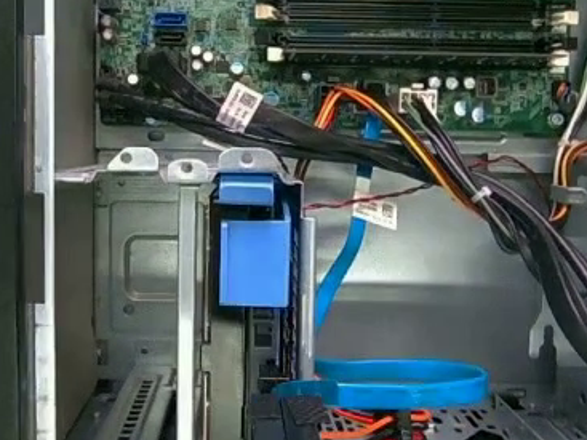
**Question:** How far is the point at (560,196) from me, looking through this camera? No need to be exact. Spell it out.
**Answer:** Thirty-two centimetres

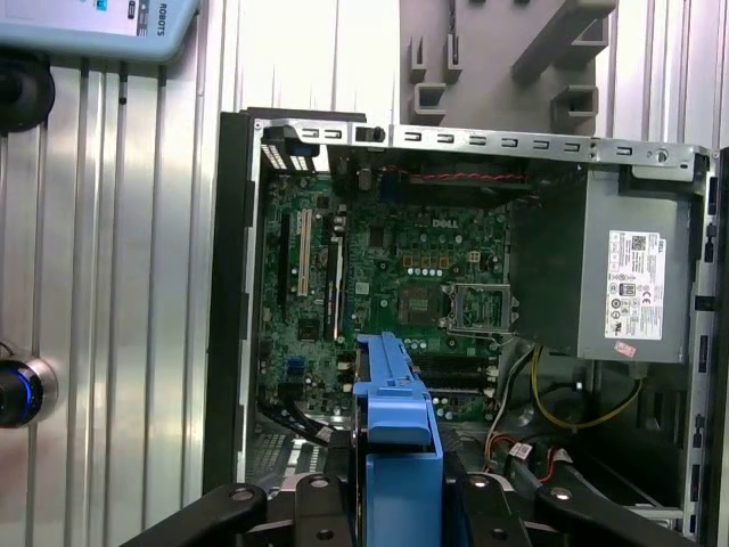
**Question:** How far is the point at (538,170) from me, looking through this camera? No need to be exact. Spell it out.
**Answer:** Thirty-four centimetres

